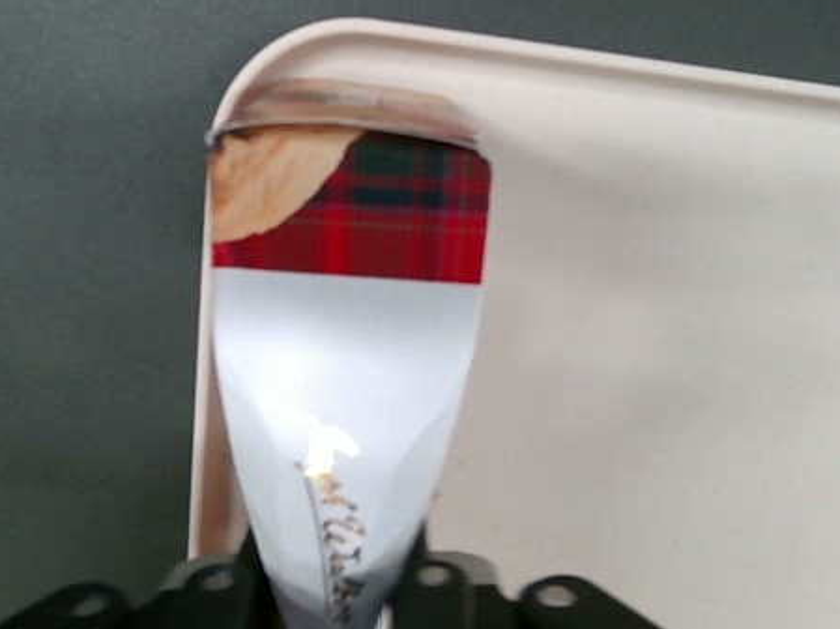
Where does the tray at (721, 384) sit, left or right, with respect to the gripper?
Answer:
Right
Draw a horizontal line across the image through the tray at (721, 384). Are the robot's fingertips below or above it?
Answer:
Below
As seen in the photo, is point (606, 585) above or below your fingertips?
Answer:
Below
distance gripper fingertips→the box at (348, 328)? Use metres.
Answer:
Approx. 0.062 m
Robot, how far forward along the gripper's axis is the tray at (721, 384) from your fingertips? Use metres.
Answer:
Approx. 0.050 m
